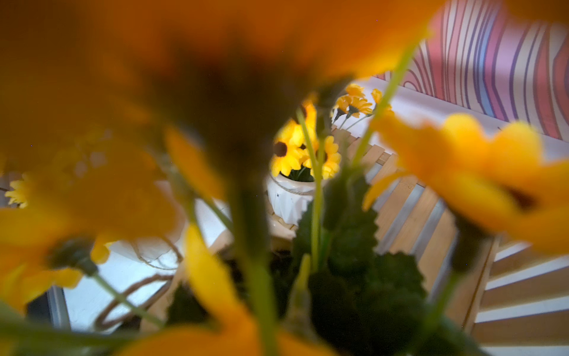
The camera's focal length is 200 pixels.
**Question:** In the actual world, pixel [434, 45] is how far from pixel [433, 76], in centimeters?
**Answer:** Just about 6.0 cm.

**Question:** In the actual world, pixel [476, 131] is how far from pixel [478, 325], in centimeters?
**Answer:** Just about 25.6 cm.

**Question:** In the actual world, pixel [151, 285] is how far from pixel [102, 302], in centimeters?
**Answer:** Just about 6.1 cm.

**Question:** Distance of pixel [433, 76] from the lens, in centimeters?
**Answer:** The camera is 45.6 cm from pixel [433, 76].

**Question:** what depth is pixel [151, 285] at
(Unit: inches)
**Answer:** It's 10.0 in away.

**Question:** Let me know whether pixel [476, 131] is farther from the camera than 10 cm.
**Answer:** No.

